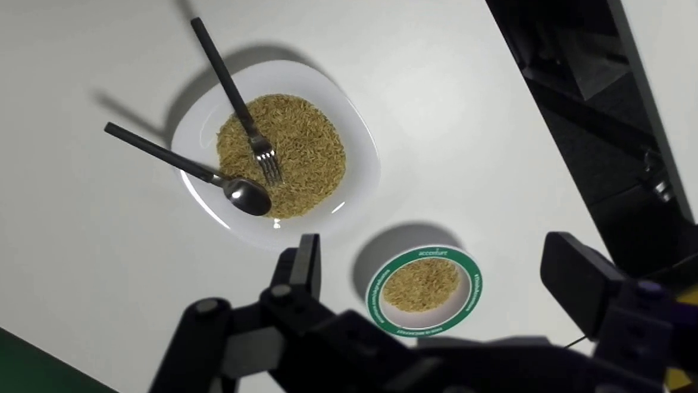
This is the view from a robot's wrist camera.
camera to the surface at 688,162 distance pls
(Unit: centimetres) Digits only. 54.4
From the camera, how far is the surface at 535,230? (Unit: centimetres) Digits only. 58.4
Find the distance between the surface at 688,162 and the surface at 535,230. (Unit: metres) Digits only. 0.214
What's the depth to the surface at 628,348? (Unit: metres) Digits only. 0.083
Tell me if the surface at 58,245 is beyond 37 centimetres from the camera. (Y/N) Y
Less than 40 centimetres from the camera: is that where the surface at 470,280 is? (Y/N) N
